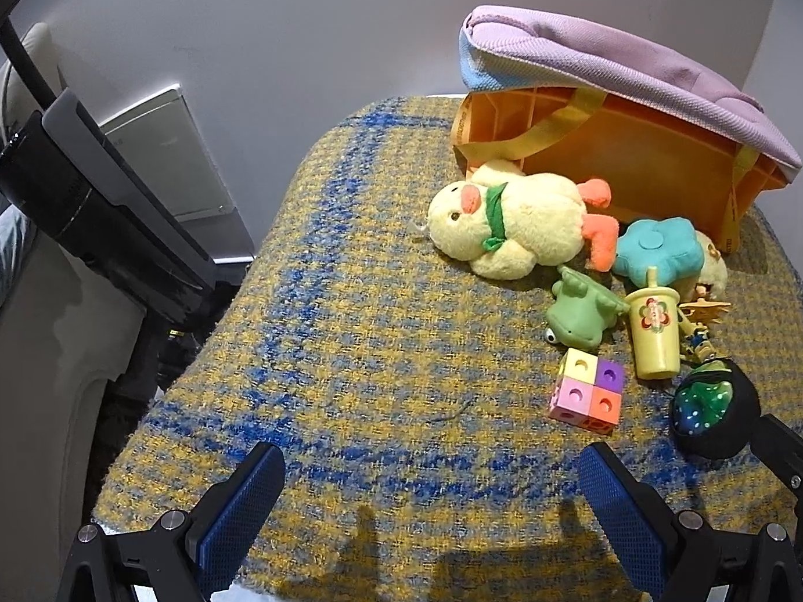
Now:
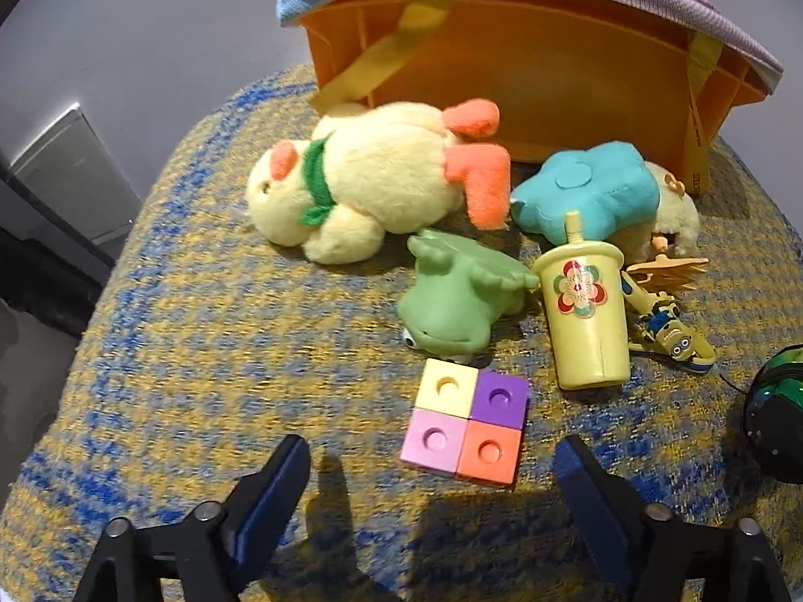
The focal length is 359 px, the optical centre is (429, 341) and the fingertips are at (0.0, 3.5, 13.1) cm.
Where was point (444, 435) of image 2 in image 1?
[580, 393]
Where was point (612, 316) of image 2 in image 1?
[672, 334]
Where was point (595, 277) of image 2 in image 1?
[664, 309]
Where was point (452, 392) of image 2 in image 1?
[582, 369]
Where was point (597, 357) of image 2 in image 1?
[662, 358]
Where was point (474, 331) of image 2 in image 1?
[595, 334]
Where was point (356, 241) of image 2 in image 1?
[520, 266]
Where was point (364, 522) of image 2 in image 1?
[523, 451]
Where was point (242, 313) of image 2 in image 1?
[423, 304]
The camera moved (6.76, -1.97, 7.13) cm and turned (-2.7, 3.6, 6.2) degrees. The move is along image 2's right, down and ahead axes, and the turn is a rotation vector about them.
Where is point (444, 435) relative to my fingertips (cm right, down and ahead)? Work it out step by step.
Match in image 1: (580, 393)
Lens distortion: too large to triangulate
Estimated depth: about 11.5 cm
Right of the camera = (x - centre x) * depth / focal length = (444 - 429) * 11.5 / 359 = 0.5 cm
Down from the camera = (y - centre y) * depth / focal length = (435 - 341) * 11.5 / 359 = 3.0 cm
Offset = (right, down, depth) - fingertips = (0.5, 3.0, 11.5) - (0.0, 3.5, 13.1) = (0.5, -0.5, -1.6) cm
If I closed now, would that point be between the fingertips? yes
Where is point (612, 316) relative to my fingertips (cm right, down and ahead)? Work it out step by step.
Match in image 1: (672, 334)
Lens distortion: too large to triangulate
Estimated depth: about 12.3 cm
Right of the camera: about 7.0 cm
Down from the camera: about -0.9 cm
Offset = (right, down, depth) - fingertips = (7.0, -0.9, 12.3) - (0.0, 3.5, 13.1) = (7.0, -4.4, -0.8) cm
If I closed now, would that point be between the fingertips? no
